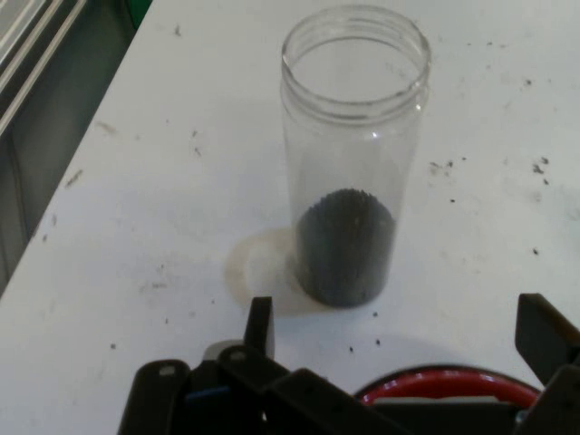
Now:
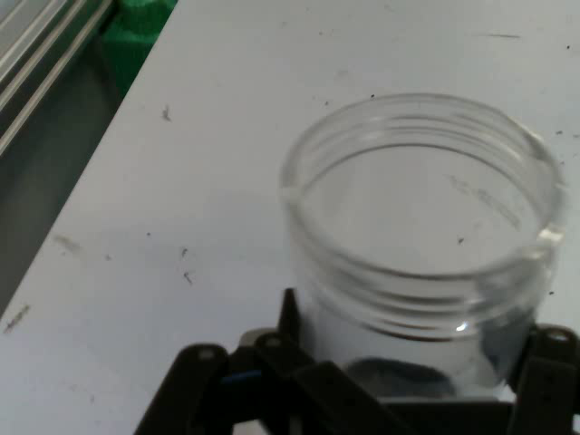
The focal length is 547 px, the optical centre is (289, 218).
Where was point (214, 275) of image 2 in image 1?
[217, 149]
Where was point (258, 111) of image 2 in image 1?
[252, 28]
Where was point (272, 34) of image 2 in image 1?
out of view
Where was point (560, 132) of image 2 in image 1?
[492, 43]
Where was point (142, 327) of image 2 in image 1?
[166, 184]
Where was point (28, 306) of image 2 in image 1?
[81, 170]
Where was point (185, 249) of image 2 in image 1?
[195, 131]
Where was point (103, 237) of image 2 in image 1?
[133, 124]
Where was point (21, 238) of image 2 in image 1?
[55, 148]
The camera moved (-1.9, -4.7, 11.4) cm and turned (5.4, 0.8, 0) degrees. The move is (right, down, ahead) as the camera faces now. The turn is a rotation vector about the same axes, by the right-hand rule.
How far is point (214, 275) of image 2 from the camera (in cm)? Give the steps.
In image 1: (217, 149)
Lens distortion: small
Without the rotation = (217, 149) rotated by (-5.4, -0.8, 0) degrees = (210, 201)
Shift in y = 201 - 275 = -74 px
Pixels from centre = 201 - 218 = -17 px
Depth = (focal length × move down - pixels from centre × move ahead) / shift = (547 × (-4.7) - (-17) × 11.4) / (-74) = (-2570.9 - (-193.8)) / (-74) = -2377.1 / (-74) = 32.1 cm
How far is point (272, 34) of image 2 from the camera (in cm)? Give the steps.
In image 1: out of view, so can't triangulate
Depth ≈ 48.6 cm
